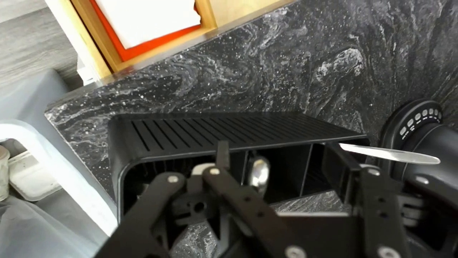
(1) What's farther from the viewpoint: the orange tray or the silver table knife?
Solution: orange tray
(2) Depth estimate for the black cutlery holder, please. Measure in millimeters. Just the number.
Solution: 192
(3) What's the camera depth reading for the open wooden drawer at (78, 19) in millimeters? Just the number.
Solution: 280
